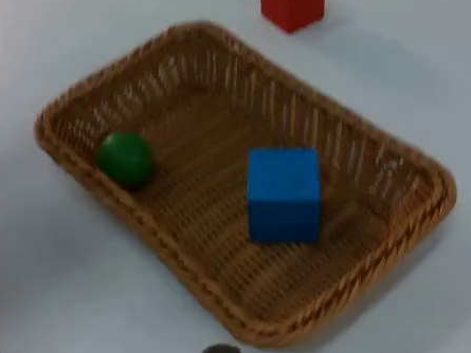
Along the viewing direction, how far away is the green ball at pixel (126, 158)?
The distance between the lens and the green ball at pixel (126, 158) is 49.4cm.

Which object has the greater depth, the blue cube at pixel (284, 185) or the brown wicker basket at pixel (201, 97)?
Between the blue cube at pixel (284, 185) and the brown wicker basket at pixel (201, 97), the greater distance from the camera belongs to the brown wicker basket.

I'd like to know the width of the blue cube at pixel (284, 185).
The real-world width of the blue cube at pixel (284, 185) is close to 4.8cm.

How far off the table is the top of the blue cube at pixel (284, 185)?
Measured up from the table, the highest point of the blue cube at pixel (284, 185) is at 6.6cm.

